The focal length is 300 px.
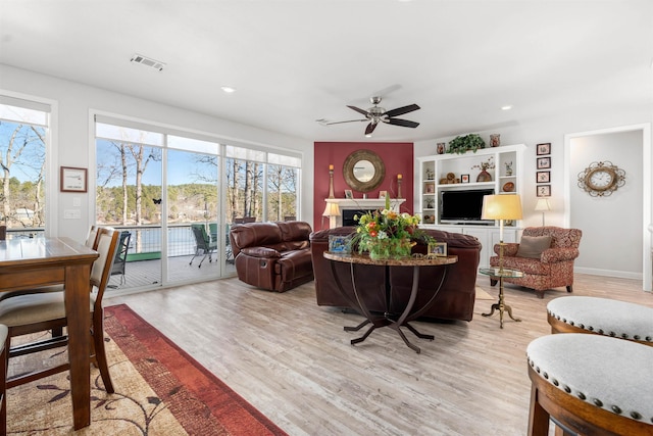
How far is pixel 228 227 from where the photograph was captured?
210 inches

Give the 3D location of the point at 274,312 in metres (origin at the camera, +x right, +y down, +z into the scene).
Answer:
(-0.58, 1.06, 3.34)

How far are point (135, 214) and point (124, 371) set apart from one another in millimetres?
2870

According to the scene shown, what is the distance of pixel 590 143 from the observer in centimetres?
561

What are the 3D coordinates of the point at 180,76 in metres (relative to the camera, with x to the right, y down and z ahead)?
(-1.73, -1.68, 3.53)

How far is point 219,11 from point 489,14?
2.16 metres

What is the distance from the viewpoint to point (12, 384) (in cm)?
145

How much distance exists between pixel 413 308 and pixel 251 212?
12.3 ft

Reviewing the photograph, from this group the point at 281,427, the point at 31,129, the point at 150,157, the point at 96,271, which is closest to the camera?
the point at 281,427

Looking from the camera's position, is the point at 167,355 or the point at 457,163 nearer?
the point at 167,355

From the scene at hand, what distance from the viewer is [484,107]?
15.2ft

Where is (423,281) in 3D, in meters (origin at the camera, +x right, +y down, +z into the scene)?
(0.95, 0.61, 2.90)

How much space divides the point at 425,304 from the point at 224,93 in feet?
12.0

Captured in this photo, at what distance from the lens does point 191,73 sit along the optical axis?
345 cm

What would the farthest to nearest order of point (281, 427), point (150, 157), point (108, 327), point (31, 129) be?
point (150, 157) → point (31, 129) → point (108, 327) → point (281, 427)

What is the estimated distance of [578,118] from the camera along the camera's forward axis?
16.3 ft

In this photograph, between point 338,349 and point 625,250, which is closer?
point 338,349

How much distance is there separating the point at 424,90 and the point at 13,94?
483 cm

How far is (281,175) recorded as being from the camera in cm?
627

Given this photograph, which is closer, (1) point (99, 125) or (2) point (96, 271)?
(2) point (96, 271)

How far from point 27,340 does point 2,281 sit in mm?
1967

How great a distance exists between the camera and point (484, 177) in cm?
585

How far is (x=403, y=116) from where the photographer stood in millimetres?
5137
